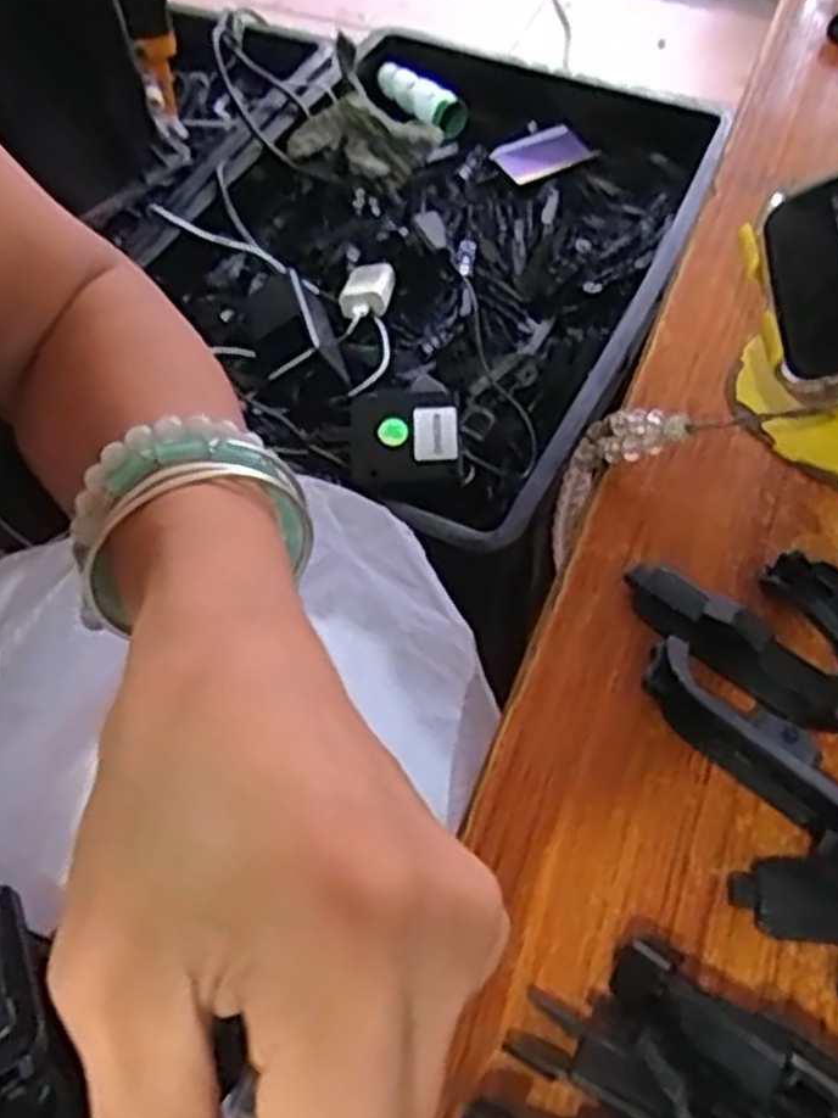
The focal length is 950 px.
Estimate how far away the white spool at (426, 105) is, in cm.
100.8
